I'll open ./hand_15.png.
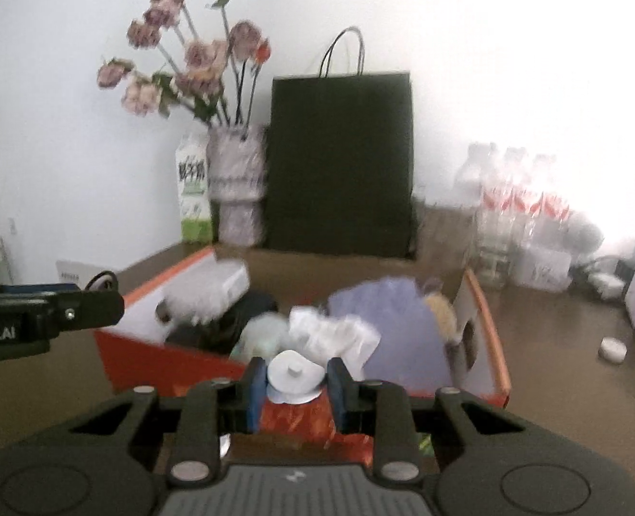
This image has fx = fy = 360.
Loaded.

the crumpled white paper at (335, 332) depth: 28.7cm
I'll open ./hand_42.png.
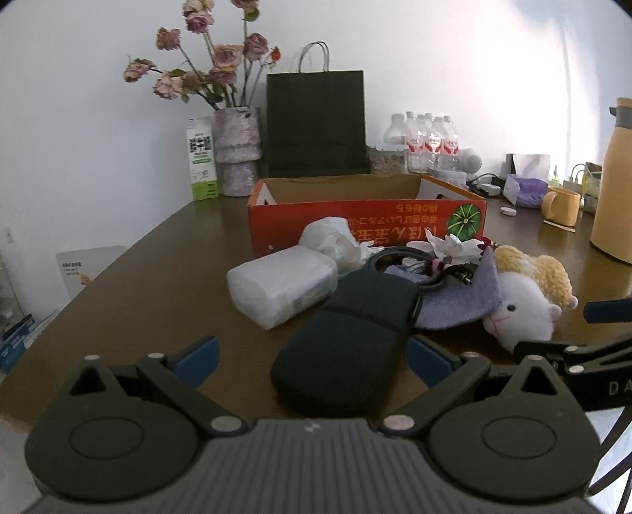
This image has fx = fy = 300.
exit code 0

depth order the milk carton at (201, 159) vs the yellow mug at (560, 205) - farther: The milk carton
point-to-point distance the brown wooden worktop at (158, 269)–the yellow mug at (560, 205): 81.6cm
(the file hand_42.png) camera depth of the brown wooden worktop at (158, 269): 37.1cm
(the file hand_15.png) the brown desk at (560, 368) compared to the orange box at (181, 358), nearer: The orange box
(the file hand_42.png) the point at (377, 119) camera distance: 79.1cm
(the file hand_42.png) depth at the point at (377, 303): 22.8cm
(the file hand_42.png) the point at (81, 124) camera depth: 72.4cm
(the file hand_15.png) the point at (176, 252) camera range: 68.0cm
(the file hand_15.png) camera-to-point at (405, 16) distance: 56.9cm
